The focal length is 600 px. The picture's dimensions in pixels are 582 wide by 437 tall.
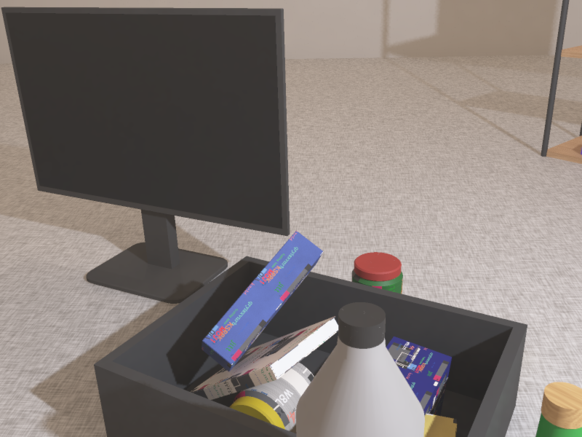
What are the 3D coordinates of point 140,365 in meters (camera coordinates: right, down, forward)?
(-0.178, 0.172, 0.705)

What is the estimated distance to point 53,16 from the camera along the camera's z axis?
0.998 meters

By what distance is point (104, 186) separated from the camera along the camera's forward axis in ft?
3.571

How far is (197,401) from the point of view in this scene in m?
0.596

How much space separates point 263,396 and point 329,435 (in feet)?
0.960

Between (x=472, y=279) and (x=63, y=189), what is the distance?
0.775 m

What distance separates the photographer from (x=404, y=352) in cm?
70.1

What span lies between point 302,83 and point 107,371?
2383 millimetres

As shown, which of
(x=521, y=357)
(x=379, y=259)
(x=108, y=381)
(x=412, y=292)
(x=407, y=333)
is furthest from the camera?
(x=412, y=292)

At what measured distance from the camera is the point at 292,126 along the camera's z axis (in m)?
2.105

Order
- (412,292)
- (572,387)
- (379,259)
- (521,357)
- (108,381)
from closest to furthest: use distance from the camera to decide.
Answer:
(572,387) → (108,381) → (521,357) → (379,259) → (412,292)

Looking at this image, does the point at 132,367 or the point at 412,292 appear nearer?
the point at 132,367

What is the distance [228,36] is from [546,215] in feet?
2.719

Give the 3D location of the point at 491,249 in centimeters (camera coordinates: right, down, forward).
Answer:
(39.0, 6.0, 116.6)

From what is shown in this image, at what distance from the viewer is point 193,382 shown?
80.8cm

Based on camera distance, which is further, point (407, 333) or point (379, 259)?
point (379, 259)

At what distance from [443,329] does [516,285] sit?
1.127ft

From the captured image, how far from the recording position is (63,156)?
1.108m

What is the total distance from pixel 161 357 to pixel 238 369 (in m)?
0.108

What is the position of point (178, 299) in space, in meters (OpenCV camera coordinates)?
(-0.188, 0.136, 1.003)

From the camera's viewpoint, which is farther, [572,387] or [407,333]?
[407,333]

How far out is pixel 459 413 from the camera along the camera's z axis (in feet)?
2.429

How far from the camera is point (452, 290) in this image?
40.25 inches
